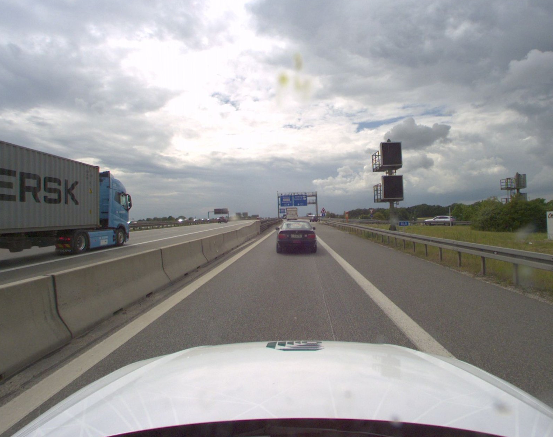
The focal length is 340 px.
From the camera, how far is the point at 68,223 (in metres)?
14.4

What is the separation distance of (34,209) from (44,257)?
6.14 ft

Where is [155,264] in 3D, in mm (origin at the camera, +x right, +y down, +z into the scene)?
(-2602, 981, 7516)

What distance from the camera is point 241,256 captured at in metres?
13.3

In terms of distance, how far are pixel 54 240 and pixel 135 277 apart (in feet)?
29.8

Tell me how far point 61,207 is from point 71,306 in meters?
10.9

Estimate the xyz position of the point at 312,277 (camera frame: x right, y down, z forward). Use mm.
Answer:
(923, 1430, 8331)

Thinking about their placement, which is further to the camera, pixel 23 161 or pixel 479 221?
pixel 479 221

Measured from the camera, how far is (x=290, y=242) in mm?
12761

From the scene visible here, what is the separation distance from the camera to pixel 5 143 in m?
11.1

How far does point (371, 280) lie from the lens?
782 cm

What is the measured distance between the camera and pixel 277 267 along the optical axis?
1004cm

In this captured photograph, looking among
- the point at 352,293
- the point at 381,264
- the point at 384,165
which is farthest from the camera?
the point at 384,165

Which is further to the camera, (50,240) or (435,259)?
(50,240)

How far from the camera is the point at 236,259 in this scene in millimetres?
12312

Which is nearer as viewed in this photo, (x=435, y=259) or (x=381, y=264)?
(x=381, y=264)

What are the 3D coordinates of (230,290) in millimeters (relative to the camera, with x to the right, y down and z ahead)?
(-938, 1494, 7196)

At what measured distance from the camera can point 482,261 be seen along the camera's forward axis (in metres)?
10.3

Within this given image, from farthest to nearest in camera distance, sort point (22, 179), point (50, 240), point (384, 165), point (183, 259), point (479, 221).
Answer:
1. point (479, 221)
2. point (384, 165)
3. point (50, 240)
4. point (22, 179)
5. point (183, 259)

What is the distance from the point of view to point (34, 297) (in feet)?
13.4

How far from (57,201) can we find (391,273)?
12.5 metres

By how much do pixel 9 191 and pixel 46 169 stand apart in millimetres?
1976

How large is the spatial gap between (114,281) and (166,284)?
1858 millimetres
